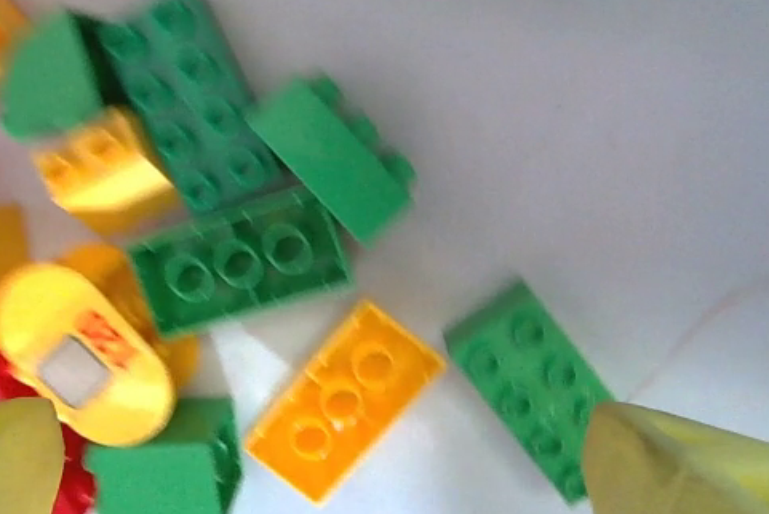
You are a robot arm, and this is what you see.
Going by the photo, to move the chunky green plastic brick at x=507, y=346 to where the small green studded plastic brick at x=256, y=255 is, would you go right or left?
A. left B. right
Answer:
A
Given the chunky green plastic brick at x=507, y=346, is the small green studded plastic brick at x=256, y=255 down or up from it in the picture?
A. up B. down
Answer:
A
